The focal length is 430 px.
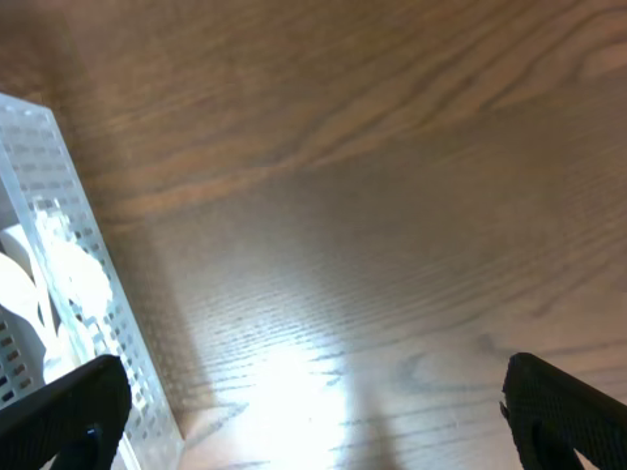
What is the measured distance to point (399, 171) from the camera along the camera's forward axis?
34.2 centimetres

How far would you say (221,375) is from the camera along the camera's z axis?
14.85 inches

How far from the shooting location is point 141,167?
1.133ft

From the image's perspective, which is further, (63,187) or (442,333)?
(442,333)

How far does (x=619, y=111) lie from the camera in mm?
330

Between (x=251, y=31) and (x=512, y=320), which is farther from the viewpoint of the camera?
(x=512, y=320)

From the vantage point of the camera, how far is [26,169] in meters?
0.281

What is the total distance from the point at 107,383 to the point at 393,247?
28.9 centimetres

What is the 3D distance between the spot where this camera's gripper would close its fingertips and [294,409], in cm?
31.2

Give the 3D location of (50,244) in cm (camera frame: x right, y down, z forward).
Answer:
(-17.7, 0.7, 28.2)

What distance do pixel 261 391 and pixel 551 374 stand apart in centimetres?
33.2

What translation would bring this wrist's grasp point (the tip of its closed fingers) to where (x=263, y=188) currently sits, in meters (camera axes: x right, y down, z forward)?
(-0.040, -0.072, 0.251)

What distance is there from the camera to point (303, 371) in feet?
1.229

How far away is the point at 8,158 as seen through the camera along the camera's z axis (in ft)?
0.853

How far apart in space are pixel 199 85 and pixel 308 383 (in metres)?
0.268

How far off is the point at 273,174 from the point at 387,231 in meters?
0.104

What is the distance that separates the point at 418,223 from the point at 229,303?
0.569ft

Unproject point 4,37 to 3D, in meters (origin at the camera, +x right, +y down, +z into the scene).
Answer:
(-0.245, -0.157, 0.329)

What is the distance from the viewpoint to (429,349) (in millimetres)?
368

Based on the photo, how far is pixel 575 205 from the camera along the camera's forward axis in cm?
34.4

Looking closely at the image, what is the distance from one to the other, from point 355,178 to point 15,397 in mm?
338

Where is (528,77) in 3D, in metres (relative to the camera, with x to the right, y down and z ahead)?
(0.166, -0.122, 0.327)

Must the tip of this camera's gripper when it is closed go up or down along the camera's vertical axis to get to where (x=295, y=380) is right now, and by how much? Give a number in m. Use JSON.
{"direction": "down", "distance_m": 0.095}

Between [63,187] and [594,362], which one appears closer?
[63,187]

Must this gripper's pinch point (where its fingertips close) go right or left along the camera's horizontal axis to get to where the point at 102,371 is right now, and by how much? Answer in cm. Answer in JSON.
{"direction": "left", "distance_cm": 4.1}
